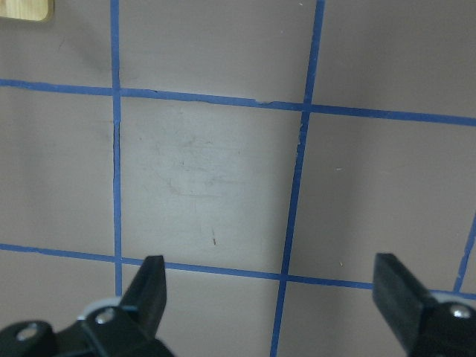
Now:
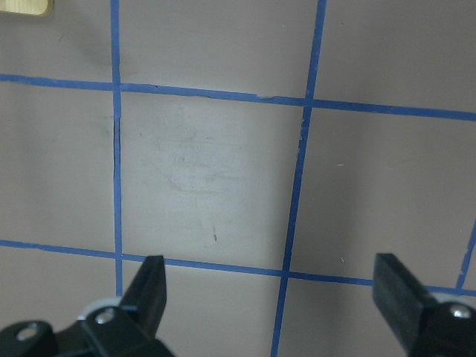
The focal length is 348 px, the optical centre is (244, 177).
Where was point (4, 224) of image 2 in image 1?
[3, 228]
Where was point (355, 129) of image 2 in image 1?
[353, 134]
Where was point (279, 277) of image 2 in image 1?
[278, 281]
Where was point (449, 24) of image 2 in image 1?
[446, 30]
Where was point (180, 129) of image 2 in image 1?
[179, 134]
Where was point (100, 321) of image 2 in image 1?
on the gripper
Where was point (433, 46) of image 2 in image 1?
[430, 52]
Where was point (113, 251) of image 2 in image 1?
[112, 254]
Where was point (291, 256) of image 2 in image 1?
[289, 260]
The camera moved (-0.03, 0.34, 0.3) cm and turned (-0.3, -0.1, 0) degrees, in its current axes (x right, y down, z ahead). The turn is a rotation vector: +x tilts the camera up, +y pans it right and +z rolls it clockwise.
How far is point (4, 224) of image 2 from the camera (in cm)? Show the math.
In image 1: (3, 228)
Lens distortion: small
Without the rotation = (3, 228) rotated by (0.3, 0.1, 0) degrees = (4, 226)
Disparity in y = 226 - 224 = 2 px, too small to triangulate
Depth by eye ≈ 49.5 cm
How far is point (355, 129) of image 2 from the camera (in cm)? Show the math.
In image 1: (353, 134)
Lens distortion: small
Without the rotation = (353, 134) rotated by (0.3, 0.1, 0) degrees = (354, 132)
Disparity in y = 132 - 129 = 3 px, too small to triangulate
Depth by eye ≈ 42.9 cm
